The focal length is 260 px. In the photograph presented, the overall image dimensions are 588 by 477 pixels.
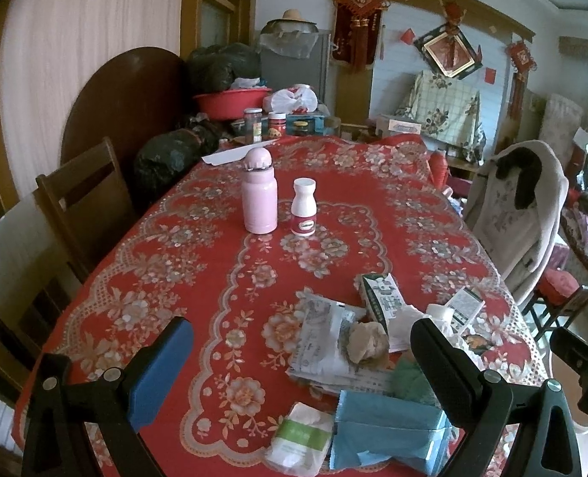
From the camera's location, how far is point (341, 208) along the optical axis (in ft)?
2.02

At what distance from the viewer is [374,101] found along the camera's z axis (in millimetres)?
2445

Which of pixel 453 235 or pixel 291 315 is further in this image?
pixel 453 235

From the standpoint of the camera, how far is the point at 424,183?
0.77 m

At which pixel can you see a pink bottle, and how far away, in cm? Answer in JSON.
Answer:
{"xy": [259, 194], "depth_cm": 46.8}

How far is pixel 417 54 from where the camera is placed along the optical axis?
2044 millimetres

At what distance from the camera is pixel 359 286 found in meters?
0.38

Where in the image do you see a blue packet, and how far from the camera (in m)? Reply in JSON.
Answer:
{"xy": [386, 438], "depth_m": 0.178}

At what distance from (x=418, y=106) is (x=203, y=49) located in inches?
85.29

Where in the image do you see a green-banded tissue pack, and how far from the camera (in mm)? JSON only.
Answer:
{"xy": [302, 438], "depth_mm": 198}

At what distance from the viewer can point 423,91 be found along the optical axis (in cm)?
218.4

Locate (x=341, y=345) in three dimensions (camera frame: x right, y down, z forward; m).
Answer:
(0.053, 0.120, 0.273)

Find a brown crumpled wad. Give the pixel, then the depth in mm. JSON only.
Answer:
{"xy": [365, 339], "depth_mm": 262}

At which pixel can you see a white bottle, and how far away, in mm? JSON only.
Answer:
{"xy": [304, 207], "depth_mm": 480}

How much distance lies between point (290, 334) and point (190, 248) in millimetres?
269

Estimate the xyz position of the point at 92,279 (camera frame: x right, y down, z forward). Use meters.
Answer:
(-0.392, 0.074, 0.390)

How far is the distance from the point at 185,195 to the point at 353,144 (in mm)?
578

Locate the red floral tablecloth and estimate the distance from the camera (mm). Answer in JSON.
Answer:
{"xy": [204, 245], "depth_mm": 487}

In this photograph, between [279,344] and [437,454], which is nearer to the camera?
[437,454]

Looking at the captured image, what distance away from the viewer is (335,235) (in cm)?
51.9

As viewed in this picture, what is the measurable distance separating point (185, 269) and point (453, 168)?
307.4 cm

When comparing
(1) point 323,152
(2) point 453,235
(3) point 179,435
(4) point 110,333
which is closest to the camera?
(3) point 179,435

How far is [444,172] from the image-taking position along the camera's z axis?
121.1 centimetres
